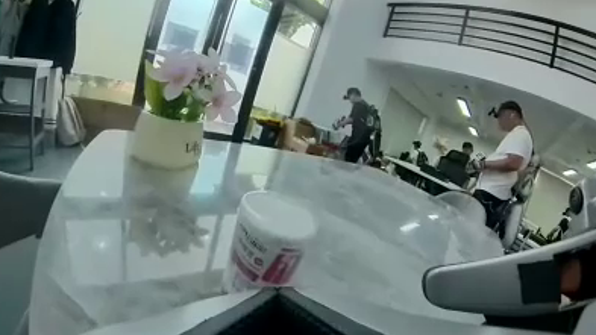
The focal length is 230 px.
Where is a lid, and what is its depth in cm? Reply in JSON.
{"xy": [279, 216], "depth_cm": 15.1}
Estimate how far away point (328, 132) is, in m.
3.72
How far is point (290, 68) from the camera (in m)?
3.58
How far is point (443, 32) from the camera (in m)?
2.94
